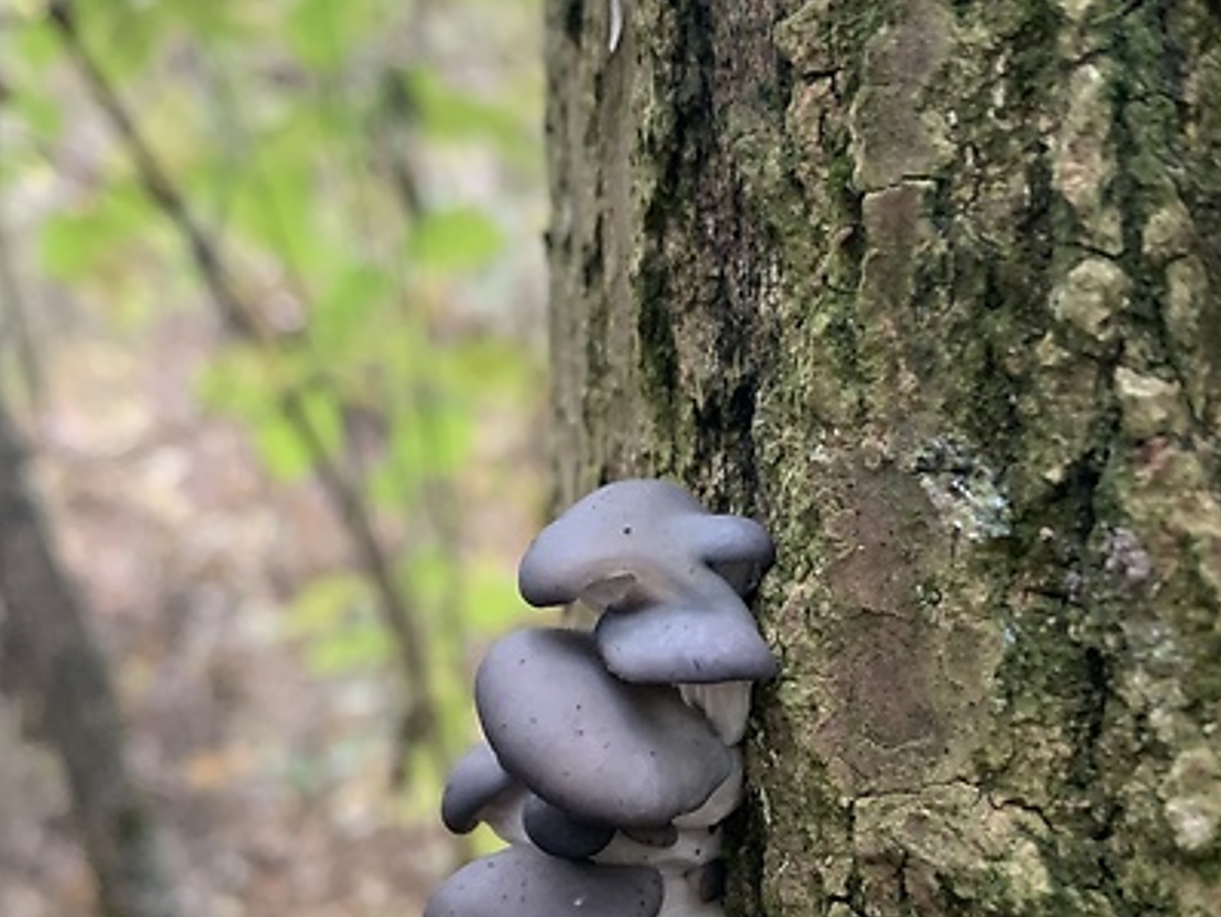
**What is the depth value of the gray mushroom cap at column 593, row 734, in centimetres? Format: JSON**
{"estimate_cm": 38.3}

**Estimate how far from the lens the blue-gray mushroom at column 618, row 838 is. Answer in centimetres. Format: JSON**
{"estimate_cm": 40.4}

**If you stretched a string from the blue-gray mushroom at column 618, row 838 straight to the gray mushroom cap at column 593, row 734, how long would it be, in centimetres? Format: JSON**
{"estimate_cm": 2.9}

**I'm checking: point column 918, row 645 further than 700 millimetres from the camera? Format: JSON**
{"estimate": false}

